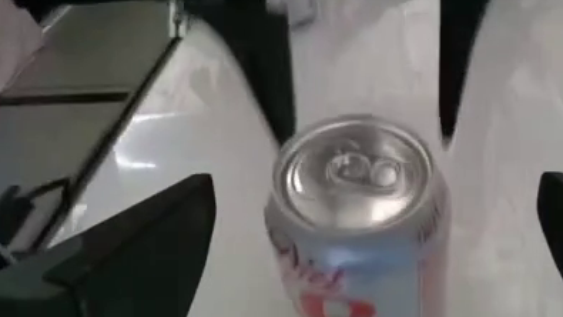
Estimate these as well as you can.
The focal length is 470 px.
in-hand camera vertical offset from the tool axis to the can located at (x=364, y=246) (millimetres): down by 20
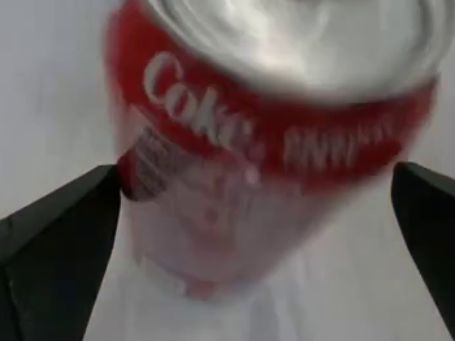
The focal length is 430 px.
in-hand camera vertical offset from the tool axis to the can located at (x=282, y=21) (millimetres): up by 47
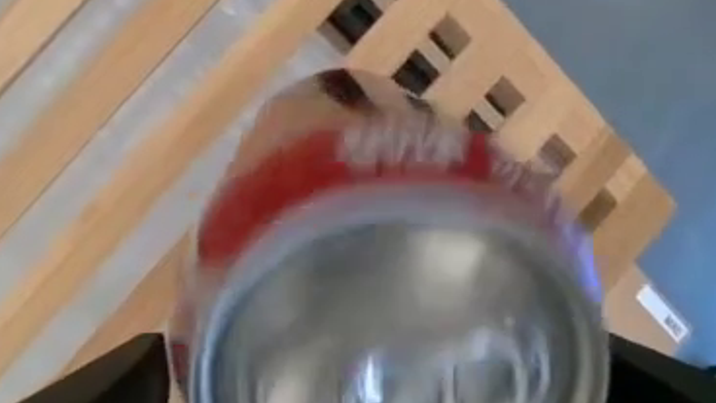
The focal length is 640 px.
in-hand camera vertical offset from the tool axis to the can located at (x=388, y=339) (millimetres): up by 15
